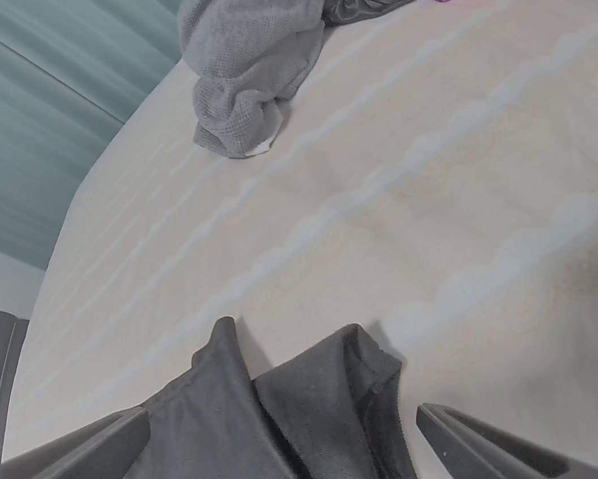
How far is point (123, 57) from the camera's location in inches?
43.12

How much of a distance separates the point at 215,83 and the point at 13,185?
2.061 meters

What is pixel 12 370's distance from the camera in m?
1.333

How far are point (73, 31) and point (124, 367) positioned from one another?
1509 millimetres

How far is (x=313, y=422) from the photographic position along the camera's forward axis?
0.108m

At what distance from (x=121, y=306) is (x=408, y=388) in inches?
11.88

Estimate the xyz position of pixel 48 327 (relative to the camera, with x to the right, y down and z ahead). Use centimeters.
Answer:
(-55.7, 18.8, 50.2)

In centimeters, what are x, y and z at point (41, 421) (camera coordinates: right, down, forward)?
(-44.5, 30.8, 33.8)

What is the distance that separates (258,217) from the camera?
8.17 inches

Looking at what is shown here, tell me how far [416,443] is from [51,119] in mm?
1852

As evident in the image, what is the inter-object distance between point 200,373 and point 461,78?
0.783 feet

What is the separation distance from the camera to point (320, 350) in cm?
11.8

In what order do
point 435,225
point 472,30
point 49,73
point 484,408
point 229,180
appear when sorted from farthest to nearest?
point 49,73 > point 229,180 > point 472,30 > point 435,225 > point 484,408

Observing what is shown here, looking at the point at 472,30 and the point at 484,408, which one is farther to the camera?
the point at 472,30

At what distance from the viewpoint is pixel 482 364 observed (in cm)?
9.3

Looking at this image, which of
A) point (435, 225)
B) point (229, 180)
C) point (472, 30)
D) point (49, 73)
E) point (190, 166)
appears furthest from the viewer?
point (49, 73)

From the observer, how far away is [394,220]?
0.143 meters

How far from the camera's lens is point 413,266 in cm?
12.7

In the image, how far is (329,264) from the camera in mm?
153

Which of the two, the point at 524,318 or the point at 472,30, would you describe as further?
the point at 472,30

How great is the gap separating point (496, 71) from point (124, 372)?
1.197 ft

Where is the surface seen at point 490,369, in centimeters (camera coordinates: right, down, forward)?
(7.0, 4.5, 9.0)

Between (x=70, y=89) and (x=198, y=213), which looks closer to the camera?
(x=198, y=213)
